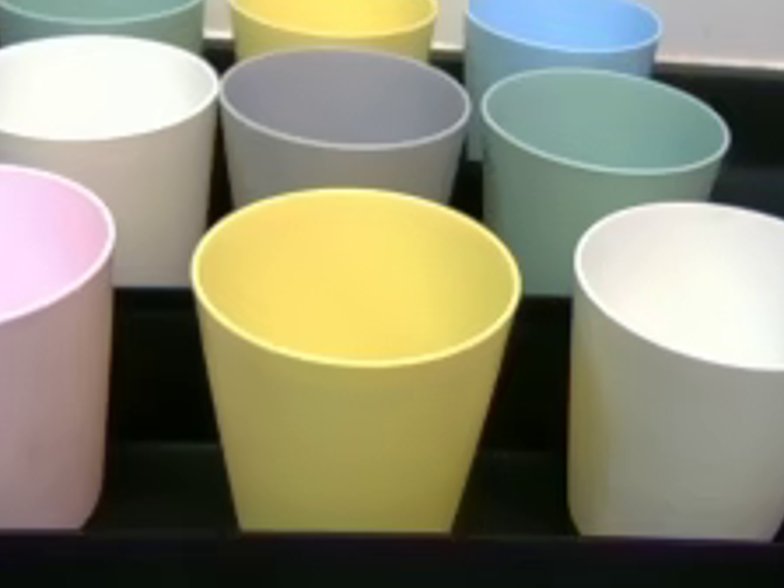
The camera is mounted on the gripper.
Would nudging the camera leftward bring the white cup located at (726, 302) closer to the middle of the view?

No

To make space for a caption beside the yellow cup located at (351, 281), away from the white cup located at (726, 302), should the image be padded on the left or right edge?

Left

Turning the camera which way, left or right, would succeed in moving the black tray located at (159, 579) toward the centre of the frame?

Left

